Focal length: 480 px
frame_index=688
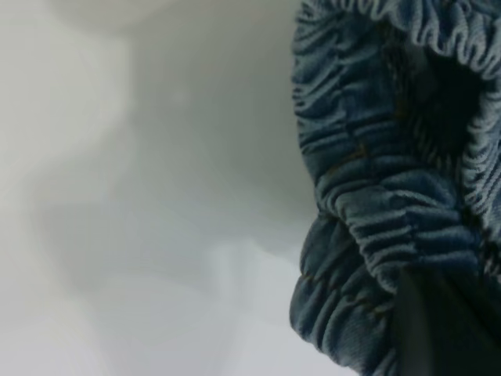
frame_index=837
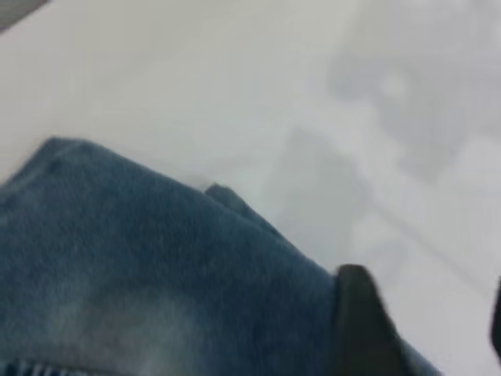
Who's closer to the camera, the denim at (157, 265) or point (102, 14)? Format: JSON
{"estimate": "denim at (157, 265)"}
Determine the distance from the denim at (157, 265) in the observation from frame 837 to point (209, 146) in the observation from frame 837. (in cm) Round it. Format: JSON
{"estimate_cm": 8}
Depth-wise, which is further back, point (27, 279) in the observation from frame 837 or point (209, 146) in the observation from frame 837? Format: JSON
{"estimate": "point (209, 146) in the observation from frame 837"}
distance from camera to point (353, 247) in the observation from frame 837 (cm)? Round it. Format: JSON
{"estimate_cm": 27}
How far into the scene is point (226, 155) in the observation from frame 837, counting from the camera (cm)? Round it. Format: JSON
{"estimate_cm": 28}
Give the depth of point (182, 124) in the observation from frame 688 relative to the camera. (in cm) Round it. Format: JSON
{"estimate_cm": 21}
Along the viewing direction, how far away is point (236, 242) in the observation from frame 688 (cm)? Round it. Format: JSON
{"estimate_cm": 24}
